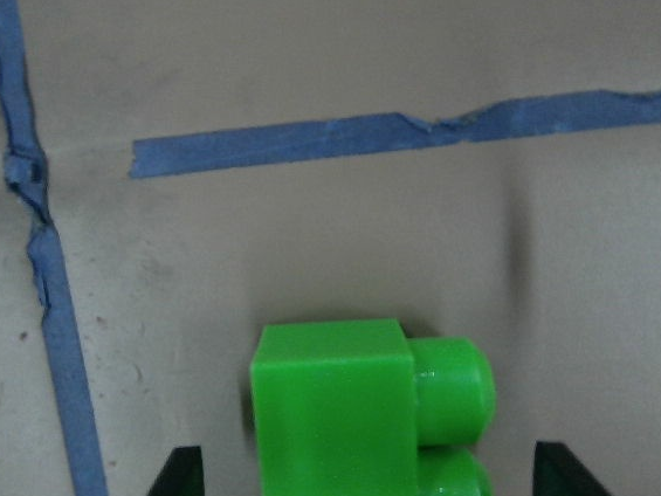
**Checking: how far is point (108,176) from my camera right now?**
148 mm

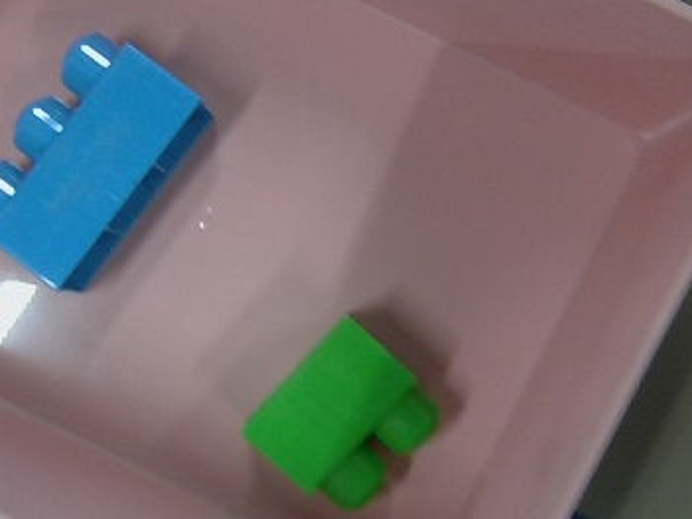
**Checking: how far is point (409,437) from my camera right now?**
363 mm

